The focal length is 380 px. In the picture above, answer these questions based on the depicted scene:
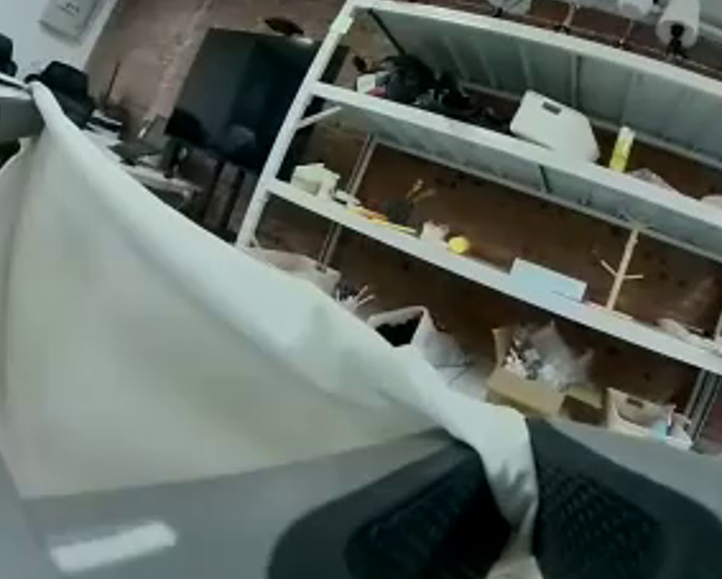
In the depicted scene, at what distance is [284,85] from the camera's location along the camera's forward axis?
70.92 inches

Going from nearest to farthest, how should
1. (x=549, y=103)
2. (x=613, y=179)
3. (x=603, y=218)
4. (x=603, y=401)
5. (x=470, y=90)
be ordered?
(x=613, y=179), (x=549, y=103), (x=603, y=401), (x=603, y=218), (x=470, y=90)

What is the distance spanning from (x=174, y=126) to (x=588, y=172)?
231.4 centimetres

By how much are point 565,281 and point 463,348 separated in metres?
0.834

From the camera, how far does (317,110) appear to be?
1645 mm

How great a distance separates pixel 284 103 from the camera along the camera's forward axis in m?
1.797

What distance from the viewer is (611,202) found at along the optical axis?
115.7 cm

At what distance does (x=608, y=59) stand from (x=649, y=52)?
81.6 cm

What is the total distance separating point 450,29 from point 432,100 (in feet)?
1.313

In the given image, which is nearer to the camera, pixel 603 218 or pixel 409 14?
pixel 409 14

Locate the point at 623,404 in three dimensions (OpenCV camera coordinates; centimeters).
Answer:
(88.7, 45.2, 113.7)

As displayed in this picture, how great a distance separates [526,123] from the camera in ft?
3.476

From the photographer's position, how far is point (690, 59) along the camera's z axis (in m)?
1.159

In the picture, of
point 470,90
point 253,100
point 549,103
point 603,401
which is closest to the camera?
point 549,103

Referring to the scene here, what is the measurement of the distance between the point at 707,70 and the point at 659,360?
1.474 meters

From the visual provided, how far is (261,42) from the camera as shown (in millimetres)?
1908

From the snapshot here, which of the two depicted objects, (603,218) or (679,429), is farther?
(603,218)

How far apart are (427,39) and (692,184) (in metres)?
1.387

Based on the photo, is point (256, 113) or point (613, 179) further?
point (256, 113)

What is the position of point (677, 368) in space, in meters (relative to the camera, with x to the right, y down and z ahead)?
(1.326, 0.410, 1.293)

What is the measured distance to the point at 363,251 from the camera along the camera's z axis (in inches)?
81.94

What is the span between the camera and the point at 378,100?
1.312 meters

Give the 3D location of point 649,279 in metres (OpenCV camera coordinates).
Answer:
(1.222, -0.010, 1.345)
